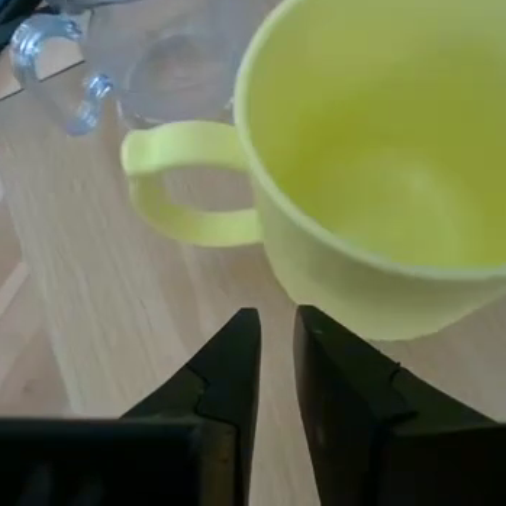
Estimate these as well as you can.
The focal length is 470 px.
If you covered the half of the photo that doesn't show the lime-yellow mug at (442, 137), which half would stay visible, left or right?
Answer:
right
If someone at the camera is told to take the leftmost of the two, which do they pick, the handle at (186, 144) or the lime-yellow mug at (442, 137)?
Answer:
the handle
